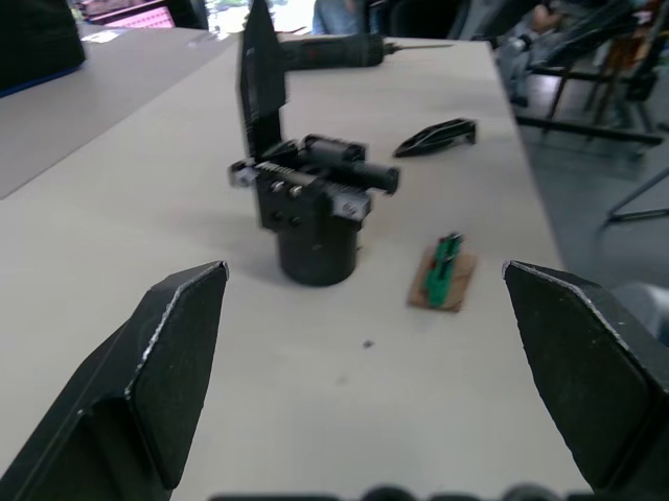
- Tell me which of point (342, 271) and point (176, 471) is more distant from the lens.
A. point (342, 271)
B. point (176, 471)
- A. point (342, 271)
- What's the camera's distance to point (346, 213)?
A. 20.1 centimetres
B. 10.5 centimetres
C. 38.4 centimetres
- A. 20.1 centimetres
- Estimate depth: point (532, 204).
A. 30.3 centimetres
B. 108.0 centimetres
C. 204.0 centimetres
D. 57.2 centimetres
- A. 30.3 centimetres
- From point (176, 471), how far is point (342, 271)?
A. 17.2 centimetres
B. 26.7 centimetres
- A. 17.2 centimetres
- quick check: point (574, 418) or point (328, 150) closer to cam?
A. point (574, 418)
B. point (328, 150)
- A. point (574, 418)
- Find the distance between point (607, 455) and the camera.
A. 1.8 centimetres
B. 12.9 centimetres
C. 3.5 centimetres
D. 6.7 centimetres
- D. 6.7 centimetres
